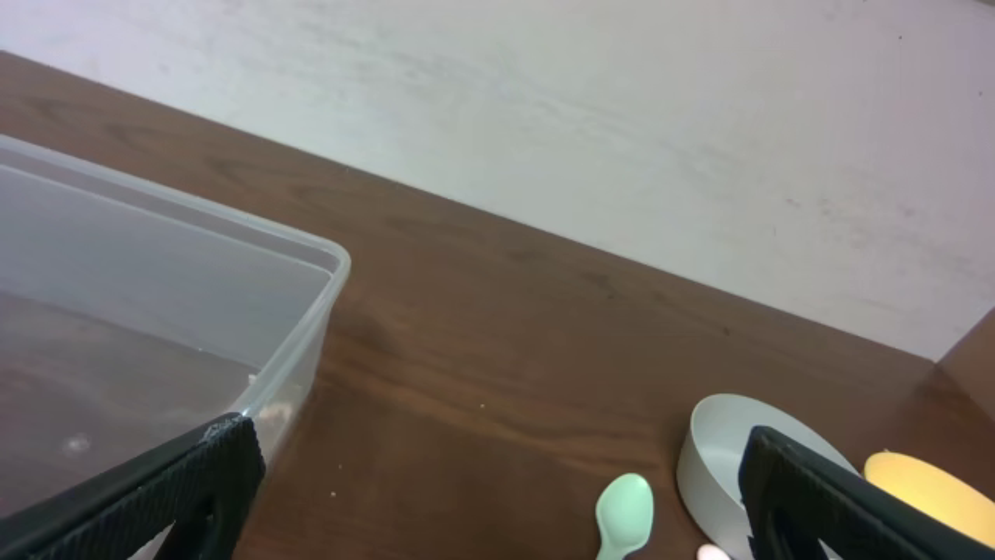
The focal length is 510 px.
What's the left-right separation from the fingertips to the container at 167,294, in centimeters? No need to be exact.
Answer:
19 cm to the left.
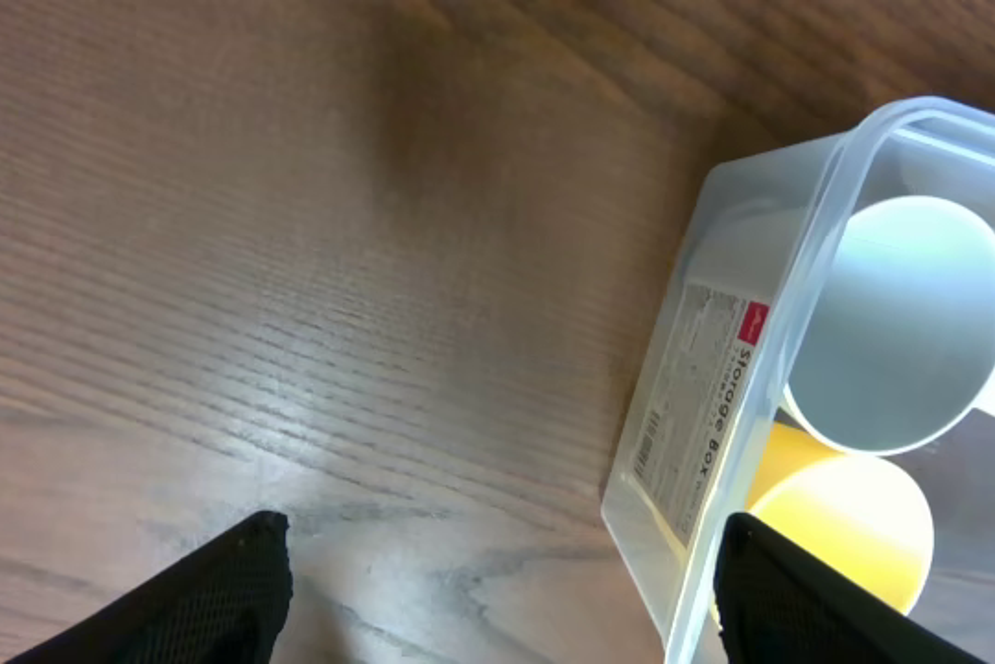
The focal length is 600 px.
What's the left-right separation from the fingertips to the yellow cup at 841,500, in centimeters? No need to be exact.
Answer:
11 cm to the right.
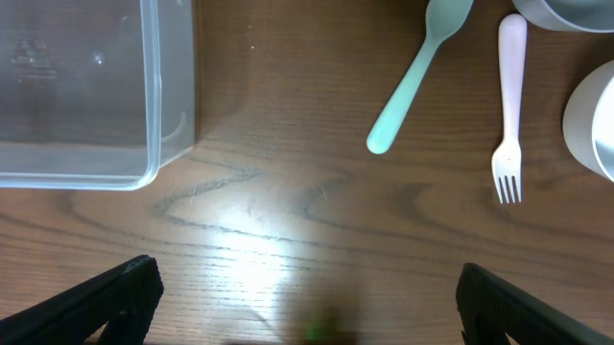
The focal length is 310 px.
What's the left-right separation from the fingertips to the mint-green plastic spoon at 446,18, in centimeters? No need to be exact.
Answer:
11 cm to the right.
